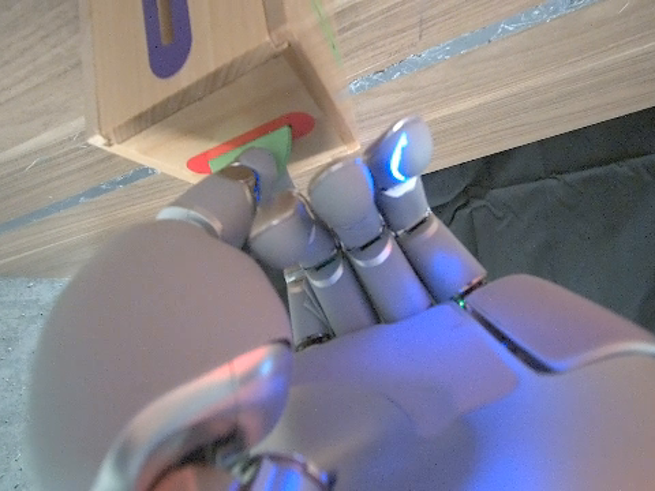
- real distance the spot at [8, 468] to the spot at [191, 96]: 0.768 m
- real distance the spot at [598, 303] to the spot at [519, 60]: 0.365 m
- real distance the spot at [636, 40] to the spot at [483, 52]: 0.155 m
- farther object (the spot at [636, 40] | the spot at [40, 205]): the spot at [40, 205]
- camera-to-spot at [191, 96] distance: 0.105 m
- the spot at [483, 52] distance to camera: 0.257 m
